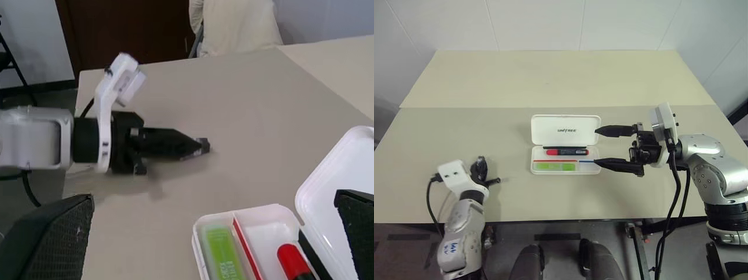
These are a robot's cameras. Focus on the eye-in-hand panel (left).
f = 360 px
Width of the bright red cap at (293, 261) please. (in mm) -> 17 millimeters
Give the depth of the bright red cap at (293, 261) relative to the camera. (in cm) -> 26.6 centimeters
